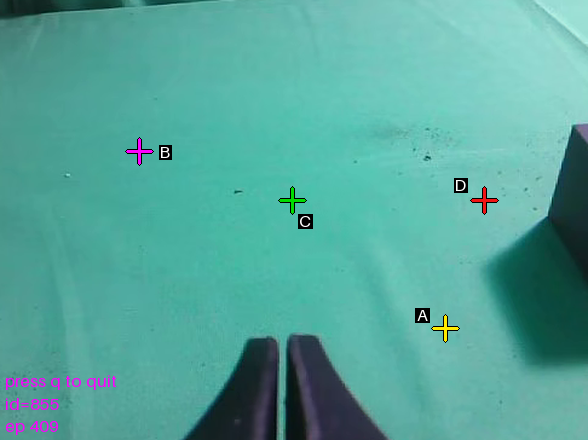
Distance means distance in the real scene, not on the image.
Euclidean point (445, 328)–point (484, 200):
0.109 m
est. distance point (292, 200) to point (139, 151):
0.130 m
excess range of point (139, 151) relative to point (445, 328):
0.140 m
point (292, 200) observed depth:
0.378 m
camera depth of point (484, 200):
0.369 m
